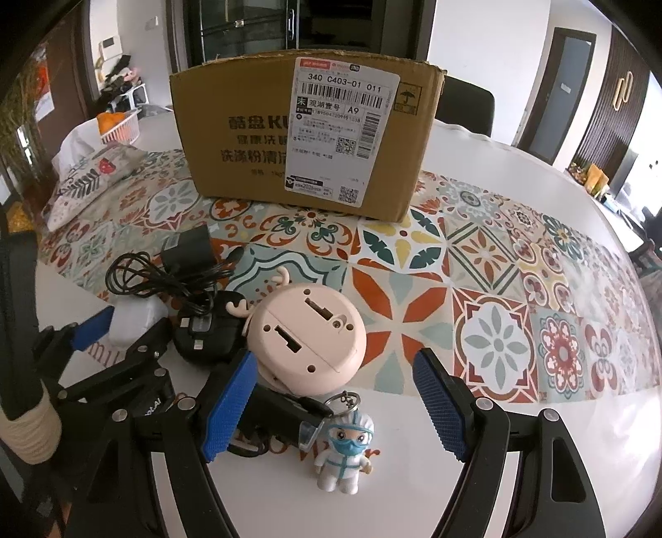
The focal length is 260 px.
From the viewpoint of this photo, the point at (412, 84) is 13.0 centimetres away.
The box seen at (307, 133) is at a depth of 17.8 centimetres.
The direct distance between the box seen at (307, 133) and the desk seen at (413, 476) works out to 26.0 centimetres.
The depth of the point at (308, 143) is 18.6 centimetres.
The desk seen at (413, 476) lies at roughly 12.3 centimetres from the camera.
